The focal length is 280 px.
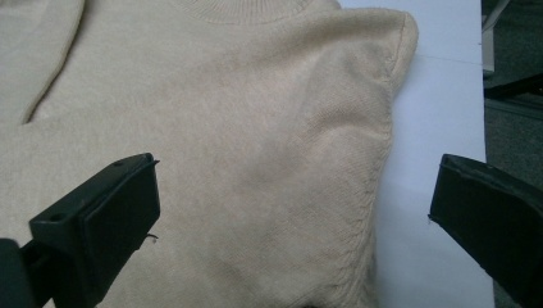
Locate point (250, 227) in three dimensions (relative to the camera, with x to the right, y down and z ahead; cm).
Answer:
(-1.0, 3.6, 13.5)

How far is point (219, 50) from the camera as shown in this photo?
22.3cm

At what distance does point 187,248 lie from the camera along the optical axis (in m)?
0.133

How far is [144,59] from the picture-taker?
8.88 inches

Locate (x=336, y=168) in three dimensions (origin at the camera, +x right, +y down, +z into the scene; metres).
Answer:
(0.032, 0.007, 0.137)

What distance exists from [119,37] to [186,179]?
0.173 meters

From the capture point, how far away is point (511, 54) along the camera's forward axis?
1.246 metres

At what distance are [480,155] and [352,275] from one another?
0.101m

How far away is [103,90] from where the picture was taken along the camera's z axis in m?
0.203

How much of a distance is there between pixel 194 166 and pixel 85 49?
0.166 meters

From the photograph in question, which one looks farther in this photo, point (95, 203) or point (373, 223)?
point (373, 223)

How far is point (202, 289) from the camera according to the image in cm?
12.2

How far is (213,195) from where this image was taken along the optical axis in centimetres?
14.8

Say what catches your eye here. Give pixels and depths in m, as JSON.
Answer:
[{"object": "knit", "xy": [256, 148], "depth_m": 0.160}]

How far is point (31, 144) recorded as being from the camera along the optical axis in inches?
6.60

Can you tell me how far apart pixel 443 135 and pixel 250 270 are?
5.17 inches

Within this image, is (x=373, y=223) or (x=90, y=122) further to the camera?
(x=90, y=122)

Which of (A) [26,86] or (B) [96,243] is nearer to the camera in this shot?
(B) [96,243]
